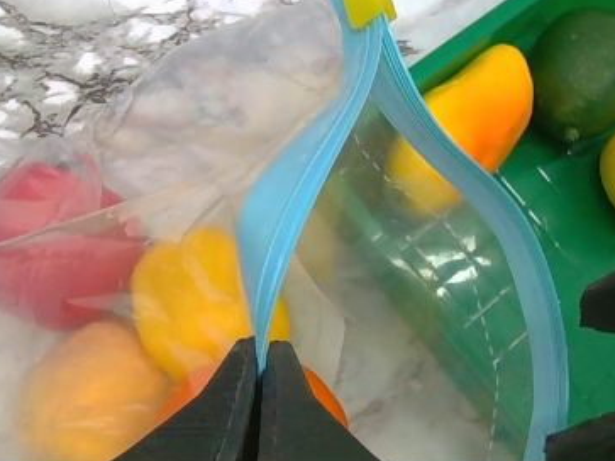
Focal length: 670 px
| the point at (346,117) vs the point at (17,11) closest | point at (346,117) |
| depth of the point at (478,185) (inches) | 7.4 |
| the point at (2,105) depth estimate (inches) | 14.2 |
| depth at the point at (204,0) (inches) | 16.0 |
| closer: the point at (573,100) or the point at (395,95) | point at (395,95) |
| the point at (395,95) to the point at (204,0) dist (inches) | 10.6 |
